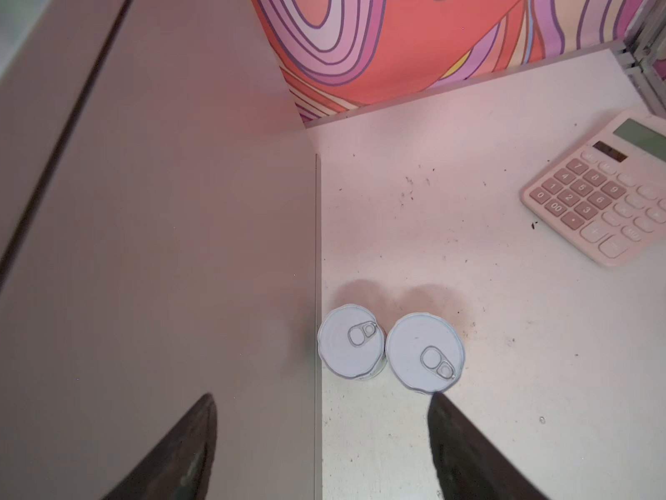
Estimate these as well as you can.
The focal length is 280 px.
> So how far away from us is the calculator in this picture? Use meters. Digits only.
0.313
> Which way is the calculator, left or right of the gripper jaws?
right
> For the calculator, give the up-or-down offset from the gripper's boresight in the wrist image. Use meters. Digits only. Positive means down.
-0.012
